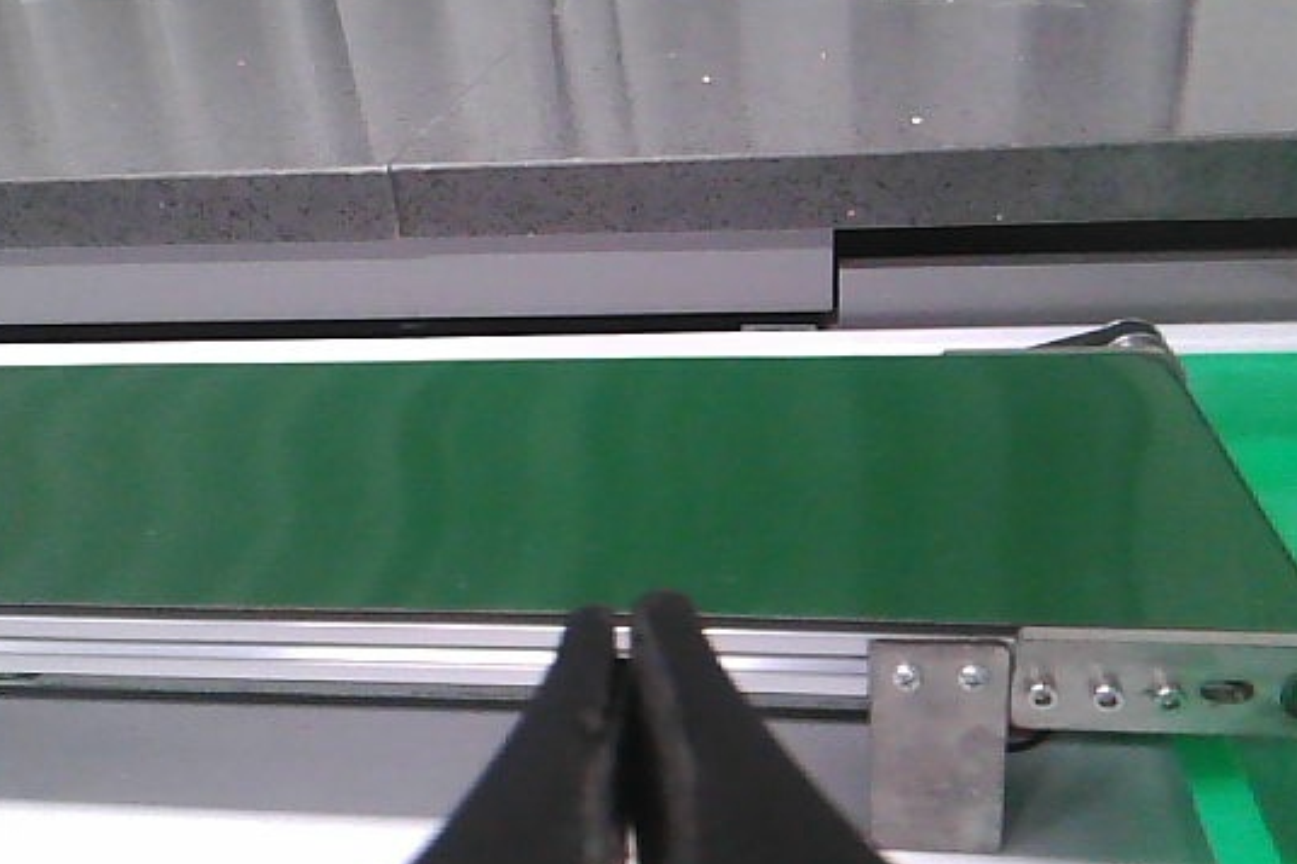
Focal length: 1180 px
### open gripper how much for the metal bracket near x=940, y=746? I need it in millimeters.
~32 millimeters

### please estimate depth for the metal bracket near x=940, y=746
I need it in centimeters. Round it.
~29 centimeters

